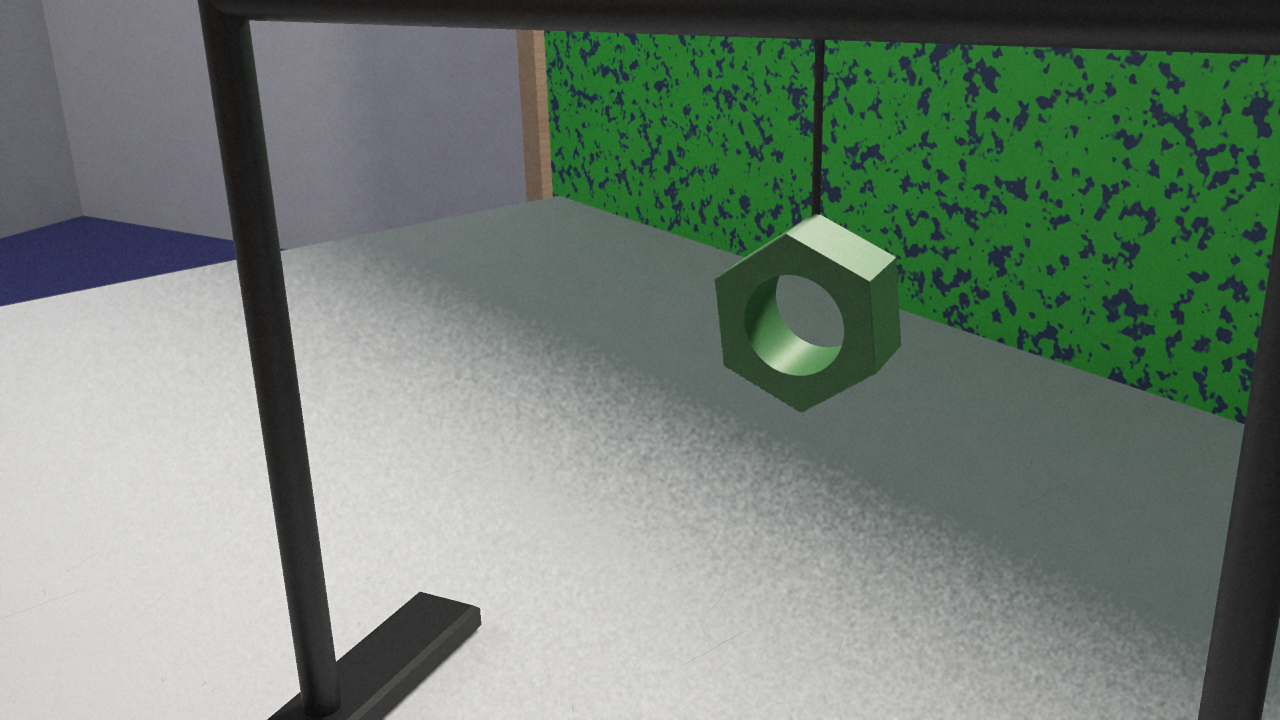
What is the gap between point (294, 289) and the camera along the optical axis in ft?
3.116

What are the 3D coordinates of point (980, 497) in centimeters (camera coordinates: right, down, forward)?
(16.4, 6.6, 61.5)

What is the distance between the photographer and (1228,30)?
25.1cm

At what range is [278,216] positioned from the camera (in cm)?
372.4

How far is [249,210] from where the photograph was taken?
383 millimetres

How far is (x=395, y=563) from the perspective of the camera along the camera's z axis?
57.2cm

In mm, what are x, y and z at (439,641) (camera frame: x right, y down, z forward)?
(-78, 109, 494)

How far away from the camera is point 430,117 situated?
3313 mm

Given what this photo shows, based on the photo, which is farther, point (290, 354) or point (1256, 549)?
point (290, 354)

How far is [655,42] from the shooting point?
40.18 inches

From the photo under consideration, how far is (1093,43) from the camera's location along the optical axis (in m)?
0.264

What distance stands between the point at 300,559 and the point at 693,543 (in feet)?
0.681

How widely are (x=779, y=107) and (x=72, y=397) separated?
51.0 cm

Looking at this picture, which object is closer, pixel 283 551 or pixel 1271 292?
pixel 1271 292

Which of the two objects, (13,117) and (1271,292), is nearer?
(1271,292)

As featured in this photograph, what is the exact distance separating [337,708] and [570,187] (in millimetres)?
777

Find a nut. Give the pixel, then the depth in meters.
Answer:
(776,346), 0.314 meters

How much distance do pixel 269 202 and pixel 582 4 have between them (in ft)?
0.428
